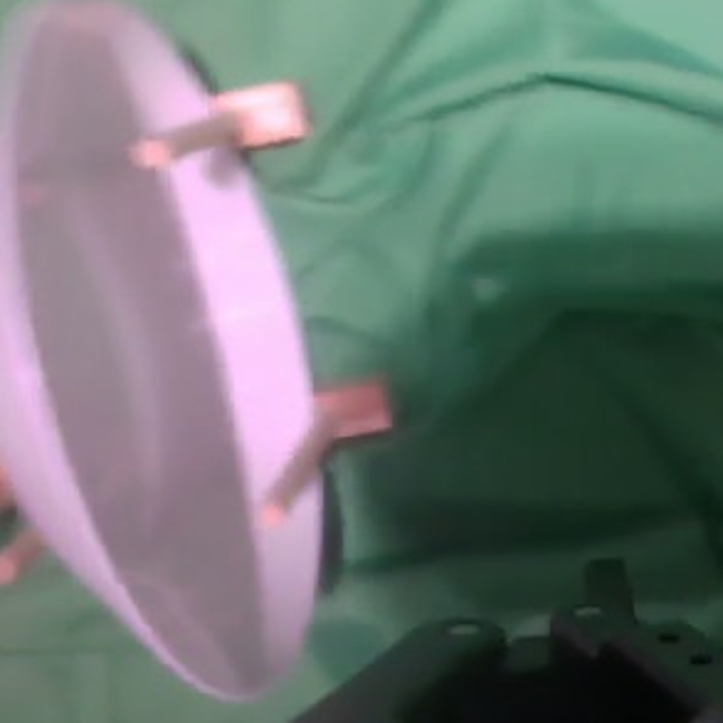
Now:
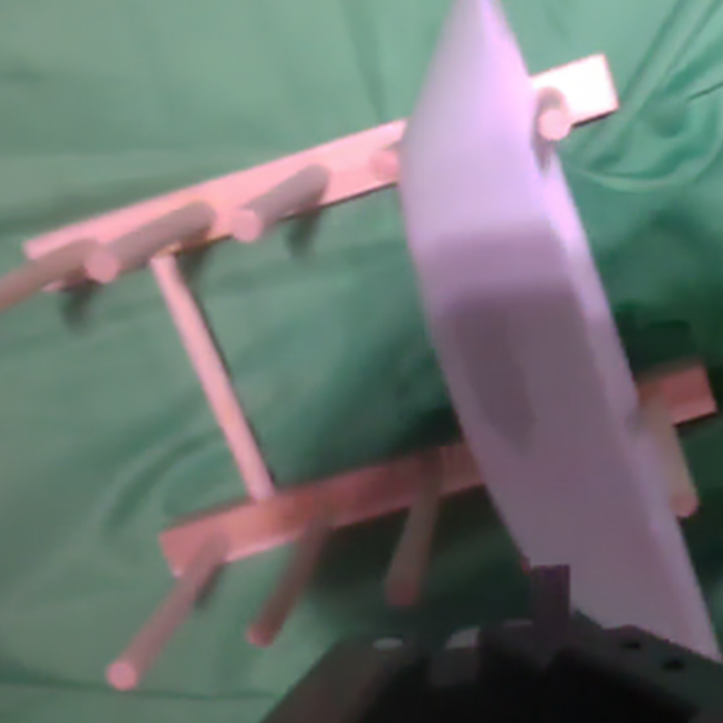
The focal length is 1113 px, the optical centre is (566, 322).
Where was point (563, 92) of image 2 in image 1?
[252, 112]
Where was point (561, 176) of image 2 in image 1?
[250, 189]
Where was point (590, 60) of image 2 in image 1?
[282, 86]
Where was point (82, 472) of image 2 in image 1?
out of view
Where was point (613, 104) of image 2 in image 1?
[304, 130]
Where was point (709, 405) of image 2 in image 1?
[384, 422]
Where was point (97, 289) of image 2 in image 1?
out of view
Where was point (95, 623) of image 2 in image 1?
out of view
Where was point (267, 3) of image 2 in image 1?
out of view
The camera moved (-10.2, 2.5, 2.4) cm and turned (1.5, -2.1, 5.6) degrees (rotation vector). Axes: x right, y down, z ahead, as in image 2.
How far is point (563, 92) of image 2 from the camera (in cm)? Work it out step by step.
In image 1: (252, 112)
Lens distortion: small
With the camera's turn undone = (252, 112) rotated by (-1.5, 2.1, -5.6) degrees = (280, 173)
Shift in x = 280 − 563 = -283 px
Pixels from centre = 280 − 566 = -286 px
Depth = (focal length × move right − pixels from centre × move ahead) / shift = (1113 × (-10.2) − (-286) × 2.4) / (-283) = (-11352.6 − (-686.4)) / (-283) = -10666.2 / (-283) = 37.7 cm
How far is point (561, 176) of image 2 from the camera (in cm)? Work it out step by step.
In image 1: (250, 189)
Lens distortion: small
With the camera's turn undone = (250, 189) rotated by (-1.5, 2.1, -5.6) degrees = (284, 249)
Shift in x = 284 − 561 = -277 px
Pixels from centre = 284 − 566 = -282 px
Depth = (focal length × move right − pixels from centre × move ahead) / shift = (1113 × (-10.2) − (-282) × 2.4) / (-277) = (-11352.6 − (-676.8)) / (-277) = -10675.8 / (-277) = 38.5 cm
